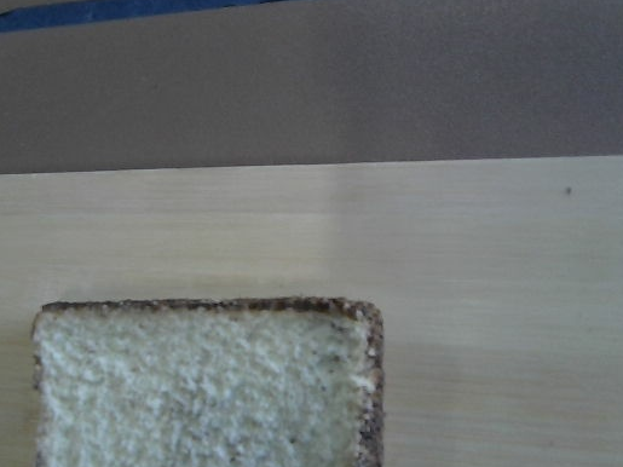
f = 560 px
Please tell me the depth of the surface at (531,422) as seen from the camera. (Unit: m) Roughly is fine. The camera is 0.15 meters from the surface at (531,422).
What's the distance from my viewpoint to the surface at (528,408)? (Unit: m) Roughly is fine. The depth is 0.15 meters.
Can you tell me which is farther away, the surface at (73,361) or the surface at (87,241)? The surface at (87,241) is farther.
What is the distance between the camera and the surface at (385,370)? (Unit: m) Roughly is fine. Somewhere near 0.16 meters.
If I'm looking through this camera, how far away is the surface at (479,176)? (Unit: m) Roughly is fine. I'd estimate 0.17 meters.
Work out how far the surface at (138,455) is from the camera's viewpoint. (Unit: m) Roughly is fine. Roughly 0.14 meters from the viewpoint.
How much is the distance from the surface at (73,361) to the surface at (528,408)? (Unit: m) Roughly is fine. approx 0.12 meters
